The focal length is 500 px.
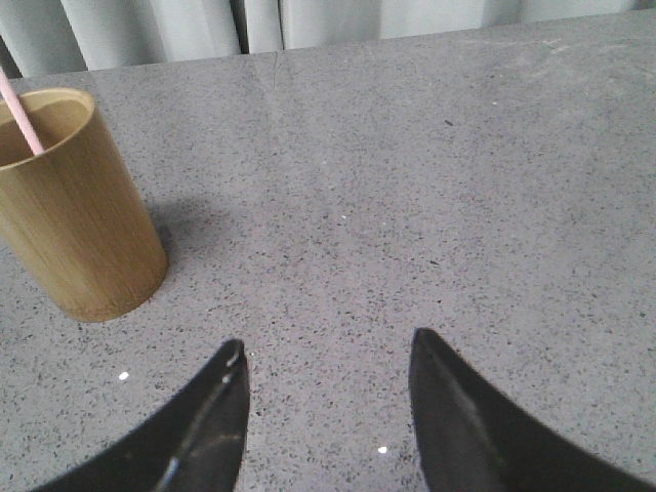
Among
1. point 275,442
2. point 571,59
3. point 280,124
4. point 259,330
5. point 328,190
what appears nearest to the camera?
point 275,442

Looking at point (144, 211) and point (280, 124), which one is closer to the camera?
point (144, 211)

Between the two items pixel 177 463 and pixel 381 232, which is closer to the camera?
pixel 177 463

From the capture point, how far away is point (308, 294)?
33.8cm

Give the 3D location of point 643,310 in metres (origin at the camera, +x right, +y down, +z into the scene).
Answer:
(0.191, 0.045, 0.305)

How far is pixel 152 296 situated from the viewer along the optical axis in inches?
13.73

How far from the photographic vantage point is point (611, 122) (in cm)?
44.1

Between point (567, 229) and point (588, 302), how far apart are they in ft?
0.213

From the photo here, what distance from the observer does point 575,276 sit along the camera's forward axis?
1.076ft

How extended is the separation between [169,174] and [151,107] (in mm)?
128

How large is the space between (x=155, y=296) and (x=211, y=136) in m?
0.194

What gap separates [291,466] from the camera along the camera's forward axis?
26.0 cm

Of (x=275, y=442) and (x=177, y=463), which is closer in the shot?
(x=177, y=463)

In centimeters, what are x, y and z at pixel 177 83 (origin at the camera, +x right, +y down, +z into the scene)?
(-16.4, -16.9, 56.8)

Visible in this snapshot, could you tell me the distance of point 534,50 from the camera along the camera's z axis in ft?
1.785

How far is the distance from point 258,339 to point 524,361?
15.7 cm

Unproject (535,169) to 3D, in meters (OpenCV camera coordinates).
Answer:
(0.169, -0.052, 0.406)

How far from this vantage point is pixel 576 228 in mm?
358

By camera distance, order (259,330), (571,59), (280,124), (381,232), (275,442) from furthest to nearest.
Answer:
(571,59) → (280,124) → (381,232) → (259,330) → (275,442)

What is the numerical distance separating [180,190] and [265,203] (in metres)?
0.080

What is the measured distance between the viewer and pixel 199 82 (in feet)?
1.853

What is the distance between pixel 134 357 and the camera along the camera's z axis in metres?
0.315

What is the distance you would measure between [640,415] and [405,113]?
0.317 metres
